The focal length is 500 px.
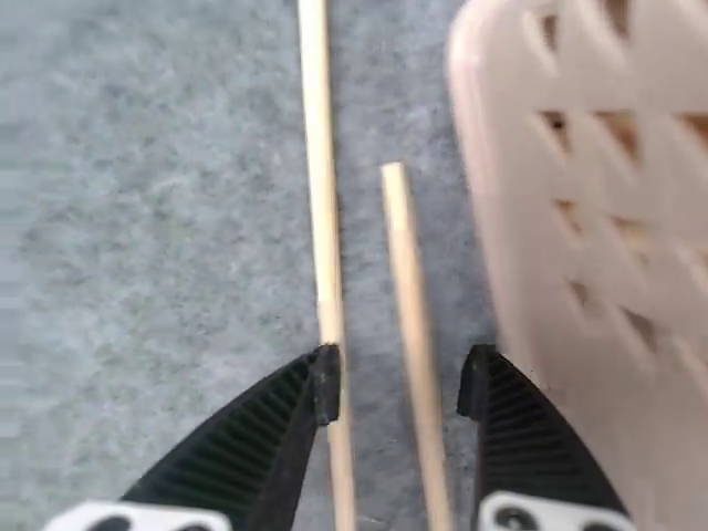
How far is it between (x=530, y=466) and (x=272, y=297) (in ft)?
0.25

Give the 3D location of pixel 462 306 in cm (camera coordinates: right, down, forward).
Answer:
(2.8, 1.2, 14.3)

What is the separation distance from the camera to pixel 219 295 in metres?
0.13

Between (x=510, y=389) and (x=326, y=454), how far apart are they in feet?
0.21

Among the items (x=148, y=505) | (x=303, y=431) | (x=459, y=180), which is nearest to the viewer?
(x=148, y=505)

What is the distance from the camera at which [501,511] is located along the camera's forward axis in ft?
0.24

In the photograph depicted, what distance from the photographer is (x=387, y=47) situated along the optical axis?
0.12 meters

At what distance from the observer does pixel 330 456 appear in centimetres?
14.9

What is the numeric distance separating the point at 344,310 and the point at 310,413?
0.03 meters

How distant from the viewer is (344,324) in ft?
0.45

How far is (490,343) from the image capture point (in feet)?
0.48

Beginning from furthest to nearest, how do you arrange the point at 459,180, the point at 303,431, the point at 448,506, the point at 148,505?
1. the point at 448,506
2. the point at 459,180
3. the point at 303,431
4. the point at 148,505

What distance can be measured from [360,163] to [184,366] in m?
0.07

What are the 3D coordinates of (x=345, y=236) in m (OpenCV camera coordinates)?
(-0.005, -0.008, 0.130)

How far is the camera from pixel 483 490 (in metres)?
0.08

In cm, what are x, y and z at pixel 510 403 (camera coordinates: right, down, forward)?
(3.0, 2.9, 10.5)

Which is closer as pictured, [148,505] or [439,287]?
[148,505]

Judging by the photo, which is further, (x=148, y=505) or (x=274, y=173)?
(x=274, y=173)

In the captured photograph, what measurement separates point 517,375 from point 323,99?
0.258 feet

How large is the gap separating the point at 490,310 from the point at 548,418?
0.05m

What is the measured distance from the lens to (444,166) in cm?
12.9

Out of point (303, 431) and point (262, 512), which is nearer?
point (262, 512)

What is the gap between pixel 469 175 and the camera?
0.13 m
